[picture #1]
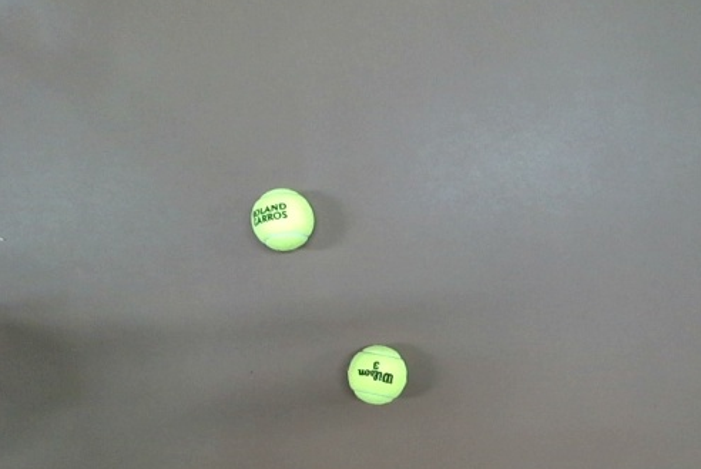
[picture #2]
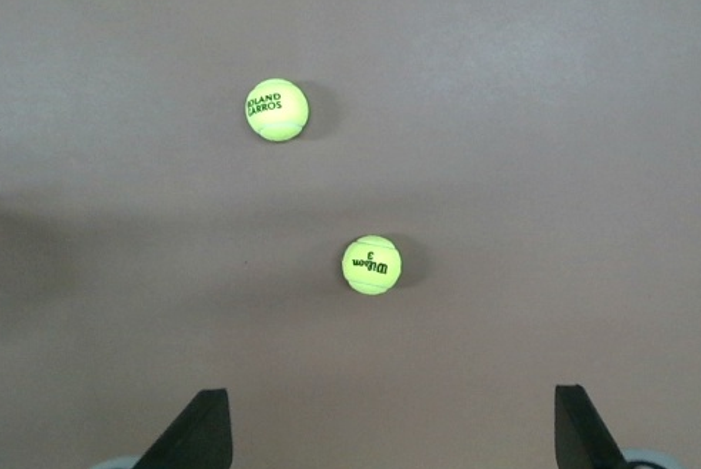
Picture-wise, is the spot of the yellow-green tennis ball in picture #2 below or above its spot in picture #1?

Above.

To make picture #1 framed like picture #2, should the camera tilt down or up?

Down.

